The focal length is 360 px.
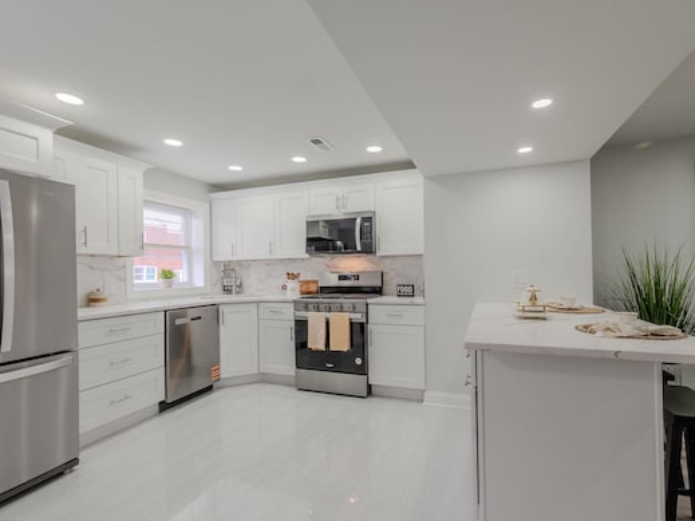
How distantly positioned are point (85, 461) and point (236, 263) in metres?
2.83

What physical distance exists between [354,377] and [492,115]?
2.52 m

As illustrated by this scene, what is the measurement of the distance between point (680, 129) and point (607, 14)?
2529mm

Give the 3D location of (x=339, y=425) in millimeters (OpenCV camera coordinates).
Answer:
(-61, 1298, 2782)

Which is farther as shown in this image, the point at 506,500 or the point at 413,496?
the point at 413,496

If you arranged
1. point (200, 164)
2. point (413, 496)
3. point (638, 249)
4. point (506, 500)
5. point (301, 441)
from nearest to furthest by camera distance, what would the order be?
point (506, 500) → point (413, 496) → point (301, 441) → point (638, 249) → point (200, 164)

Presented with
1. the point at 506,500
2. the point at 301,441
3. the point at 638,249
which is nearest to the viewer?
the point at 506,500

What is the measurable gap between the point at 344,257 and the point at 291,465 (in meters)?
2.42

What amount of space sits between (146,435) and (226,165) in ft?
8.76

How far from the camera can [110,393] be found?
8.73 feet

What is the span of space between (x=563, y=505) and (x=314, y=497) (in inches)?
47.1

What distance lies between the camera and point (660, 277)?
297 cm

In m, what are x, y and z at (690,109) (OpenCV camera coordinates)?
(2.46, -1.08, 2.53)

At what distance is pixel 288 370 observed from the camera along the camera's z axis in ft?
12.5

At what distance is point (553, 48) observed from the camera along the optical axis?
1398mm

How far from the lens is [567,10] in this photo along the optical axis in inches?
47.0

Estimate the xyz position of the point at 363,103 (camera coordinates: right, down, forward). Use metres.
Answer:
(0.11, -1.09, 2.51)

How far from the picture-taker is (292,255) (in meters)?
4.22

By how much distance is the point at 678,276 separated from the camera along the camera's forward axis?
3077mm

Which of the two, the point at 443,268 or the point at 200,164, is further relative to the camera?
the point at 200,164

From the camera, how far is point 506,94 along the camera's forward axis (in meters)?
1.77

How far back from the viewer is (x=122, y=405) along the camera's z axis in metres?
2.75

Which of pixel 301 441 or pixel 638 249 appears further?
pixel 638 249
